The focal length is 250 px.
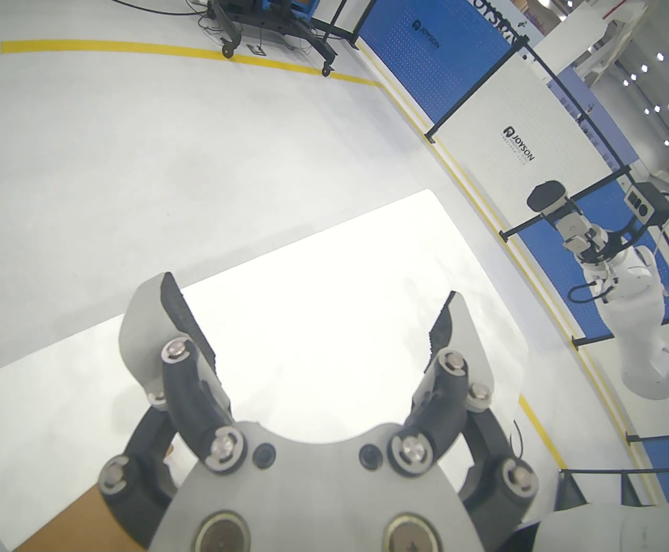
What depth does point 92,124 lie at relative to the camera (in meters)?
0.935

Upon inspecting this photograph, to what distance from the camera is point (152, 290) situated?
0.317 feet

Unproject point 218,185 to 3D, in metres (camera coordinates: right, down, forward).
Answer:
(-0.463, -0.432, 1.130)

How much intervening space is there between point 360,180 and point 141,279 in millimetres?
1480

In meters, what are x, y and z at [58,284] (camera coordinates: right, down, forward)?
(-0.785, 0.011, 0.699)

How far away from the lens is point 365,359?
38.9cm

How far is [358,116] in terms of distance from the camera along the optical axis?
2.182 metres

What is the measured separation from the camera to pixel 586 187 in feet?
6.954

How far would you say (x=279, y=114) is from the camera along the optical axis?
1.595 m

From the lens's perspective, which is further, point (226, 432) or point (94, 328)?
point (94, 328)

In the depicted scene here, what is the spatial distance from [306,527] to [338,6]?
3850 millimetres

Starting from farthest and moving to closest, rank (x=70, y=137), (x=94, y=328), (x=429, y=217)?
1. (x=70, y=137)
2. (x=429, y=217)
3. (x=94, y=328)

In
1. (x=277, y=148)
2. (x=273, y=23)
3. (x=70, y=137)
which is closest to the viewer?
(x=70, y=137)

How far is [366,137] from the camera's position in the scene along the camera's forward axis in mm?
2082

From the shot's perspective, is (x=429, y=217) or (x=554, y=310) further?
(x=554, y=310)

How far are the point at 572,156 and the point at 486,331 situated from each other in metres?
2.692

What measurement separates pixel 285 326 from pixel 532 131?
10.468 feet

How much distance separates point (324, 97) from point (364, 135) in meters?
0.445

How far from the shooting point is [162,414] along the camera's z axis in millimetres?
76

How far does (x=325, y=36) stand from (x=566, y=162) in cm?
268.7

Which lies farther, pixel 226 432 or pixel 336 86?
pixel 336 86

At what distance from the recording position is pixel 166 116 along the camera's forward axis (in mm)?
1136

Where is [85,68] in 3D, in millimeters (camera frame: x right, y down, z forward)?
(-1074, -968, 1009)
